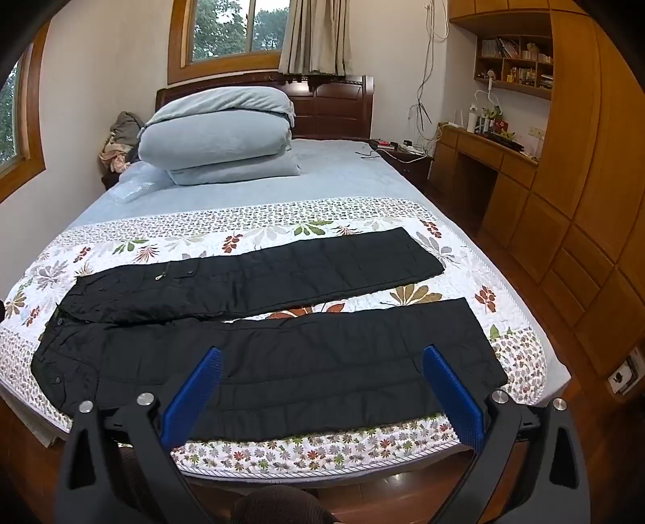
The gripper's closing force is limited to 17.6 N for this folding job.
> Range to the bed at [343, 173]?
104.7 centimeters
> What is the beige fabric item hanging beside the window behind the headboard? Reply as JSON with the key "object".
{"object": "curtain"}
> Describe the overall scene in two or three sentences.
This is a bedroom with a large bed, on which a dark garment is spread out over a floral cover. Pillows or folded bedding are stacked near the headboard, with a curtained window behind it. Wooden cabinets and shelves line the right side, and two gripper arms with blue pads reach in from the bottom.
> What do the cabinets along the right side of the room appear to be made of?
Brown wood
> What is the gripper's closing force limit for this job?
17.6 N
